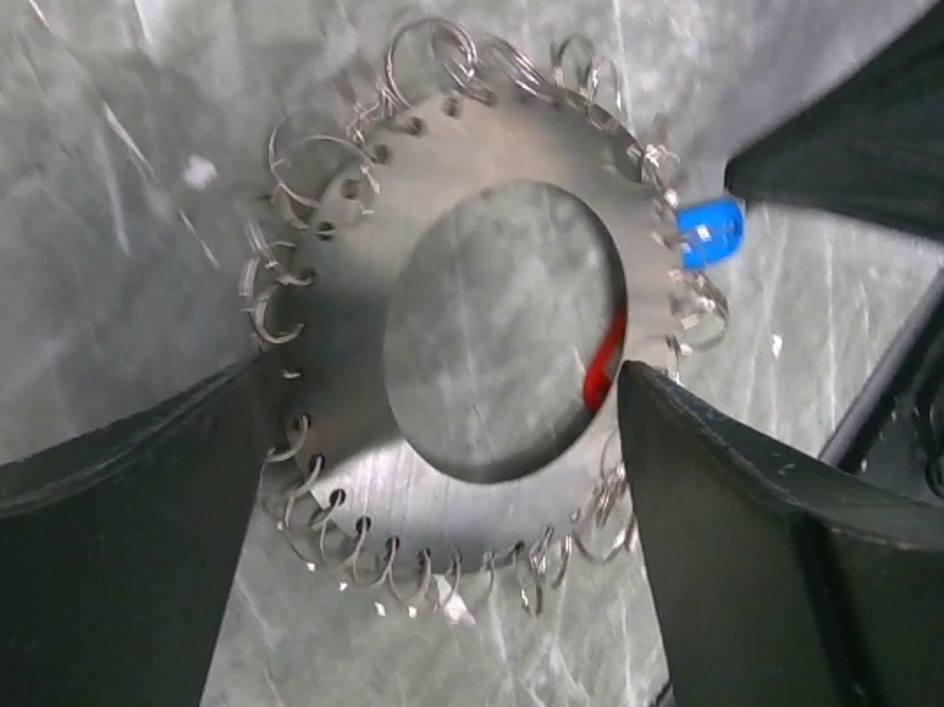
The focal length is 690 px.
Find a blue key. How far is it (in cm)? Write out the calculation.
Location: (712, 224)
Endpoints: (705, 200), (717, 261)
Apparent span = √((717 − 705)² + (261 − 200)²) = 62 px
Real span ≈ 2.3 cm
Distance from the camera = focal length × real span / apparent span = 690 × 2.3 / 62 = 25.6 cm
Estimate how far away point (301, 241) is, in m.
0.17
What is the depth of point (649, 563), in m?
0.12
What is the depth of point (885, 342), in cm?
35.8
